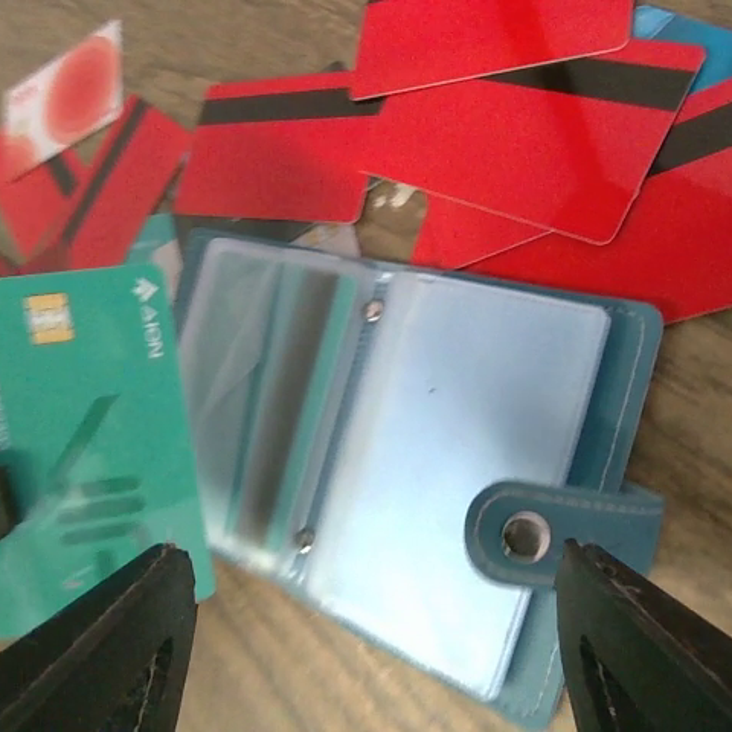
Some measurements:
**Question:** If the photo is flipped horizontally, on which side of the teal VIP card near x=57, y=385 would the red card near x=725, y=227 appear: left or right?
**Answer:** left

**Question:** Which way in the image would the teal VIP card near x=57, y=385 need to slide to cover the red card near x=725, y=227, right or left?
**Answer:** right

**Question:** If y increases upward from the bottom of the image, is the y of the teal VIP card near x=57, y=385 minus the y of the red card near x=725, y=227 positive or negative?
**Answer:** negative

